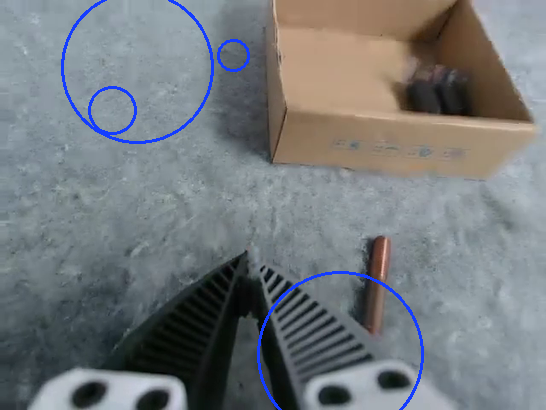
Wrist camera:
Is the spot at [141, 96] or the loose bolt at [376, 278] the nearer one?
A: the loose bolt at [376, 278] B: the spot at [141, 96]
A
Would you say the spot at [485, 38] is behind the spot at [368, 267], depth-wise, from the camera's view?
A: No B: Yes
B
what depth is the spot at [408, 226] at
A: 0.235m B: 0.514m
A
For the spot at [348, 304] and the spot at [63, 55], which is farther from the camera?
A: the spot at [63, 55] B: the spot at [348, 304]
A
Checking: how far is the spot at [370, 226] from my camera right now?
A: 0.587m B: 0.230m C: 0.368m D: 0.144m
B
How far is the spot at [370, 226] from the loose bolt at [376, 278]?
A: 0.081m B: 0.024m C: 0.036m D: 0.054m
C
